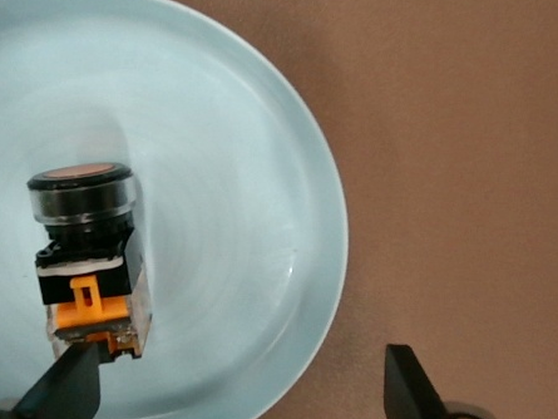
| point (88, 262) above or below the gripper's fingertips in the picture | above |
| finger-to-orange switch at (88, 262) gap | 6 cm |
